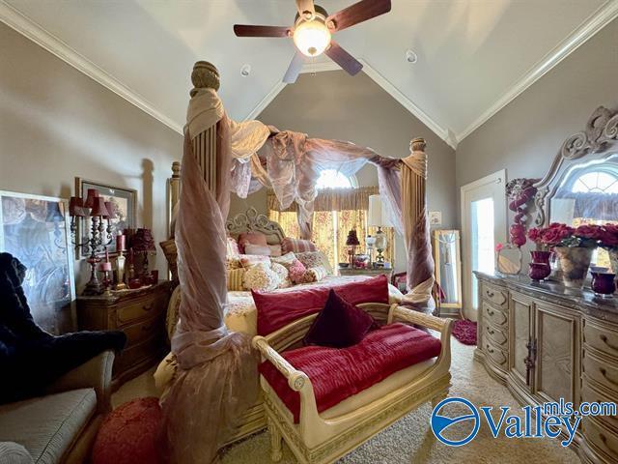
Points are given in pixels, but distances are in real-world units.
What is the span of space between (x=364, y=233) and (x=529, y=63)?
2909mm

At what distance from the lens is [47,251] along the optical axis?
2.05 meters

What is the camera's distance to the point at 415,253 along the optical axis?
8.11ft

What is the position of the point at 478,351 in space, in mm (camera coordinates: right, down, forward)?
(1887, 1328, 2697)

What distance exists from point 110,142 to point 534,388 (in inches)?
182

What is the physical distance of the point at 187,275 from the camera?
156cm

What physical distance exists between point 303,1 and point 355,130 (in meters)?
2.84

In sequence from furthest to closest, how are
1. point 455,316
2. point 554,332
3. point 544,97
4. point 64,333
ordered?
point 455,316 > point 544,97 > point 64,333 > point 554,332

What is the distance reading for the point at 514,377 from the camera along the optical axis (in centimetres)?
212

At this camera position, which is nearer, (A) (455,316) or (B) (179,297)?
(B) (179,297)

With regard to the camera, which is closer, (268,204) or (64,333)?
(64,333)

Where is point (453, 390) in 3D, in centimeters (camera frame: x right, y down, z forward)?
(134, 147, 225)

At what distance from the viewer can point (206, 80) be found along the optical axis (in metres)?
1.60

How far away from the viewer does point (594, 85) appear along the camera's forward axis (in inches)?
78.1

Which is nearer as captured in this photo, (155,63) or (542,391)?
(542,391)

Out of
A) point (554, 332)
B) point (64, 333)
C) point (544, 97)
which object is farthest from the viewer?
point (544, 97)

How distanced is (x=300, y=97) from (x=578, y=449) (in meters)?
5.32

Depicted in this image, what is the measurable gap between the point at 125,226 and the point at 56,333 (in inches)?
49.0

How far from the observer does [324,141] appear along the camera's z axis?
7.89 ft

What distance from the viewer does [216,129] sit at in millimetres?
1676

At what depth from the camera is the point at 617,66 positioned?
182 cm

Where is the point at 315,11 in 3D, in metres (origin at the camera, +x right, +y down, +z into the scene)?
(0.05, -1.91, 2.09)

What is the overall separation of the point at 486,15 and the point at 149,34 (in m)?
3.52
